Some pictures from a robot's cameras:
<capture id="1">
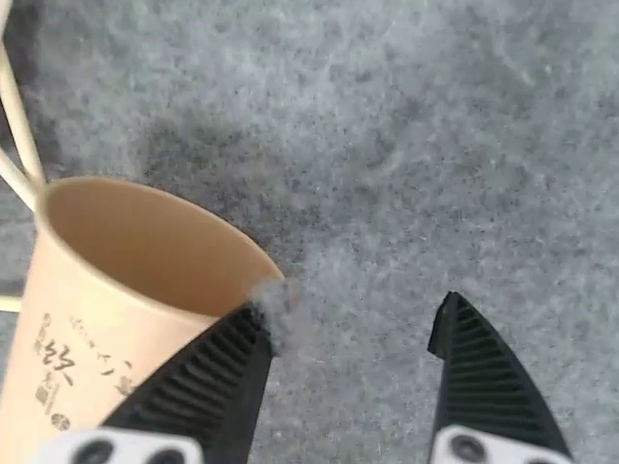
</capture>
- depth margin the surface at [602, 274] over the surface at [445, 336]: 6.0 cm
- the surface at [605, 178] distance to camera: 16.2 cm
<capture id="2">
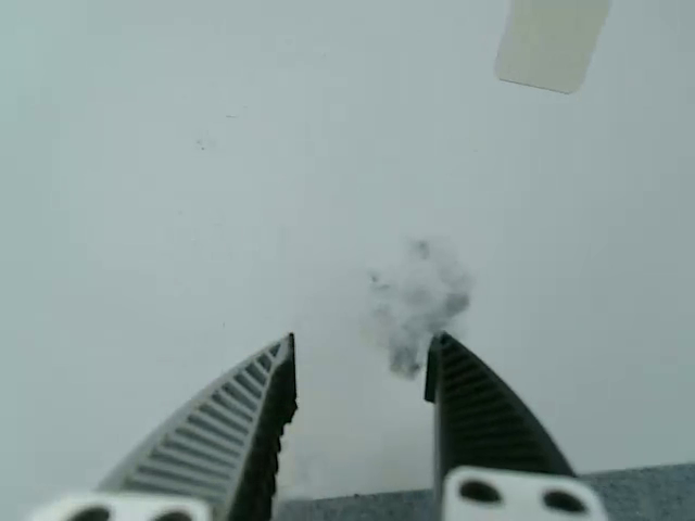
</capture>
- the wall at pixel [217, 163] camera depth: 26.5 cm
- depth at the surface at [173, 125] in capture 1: 15.8 cm
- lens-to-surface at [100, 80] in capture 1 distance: 15.5 cm
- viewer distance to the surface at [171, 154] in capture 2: 26.1 cm
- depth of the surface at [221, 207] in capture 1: 16.4 cm
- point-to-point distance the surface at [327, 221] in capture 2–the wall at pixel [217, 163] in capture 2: 6.8 cm
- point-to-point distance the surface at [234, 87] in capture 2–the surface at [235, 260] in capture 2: 9.6 cm
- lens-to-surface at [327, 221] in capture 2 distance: 28.1 cm
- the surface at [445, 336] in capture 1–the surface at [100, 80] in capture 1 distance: 14.2 cm
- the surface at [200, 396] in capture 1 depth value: 9.1 cm
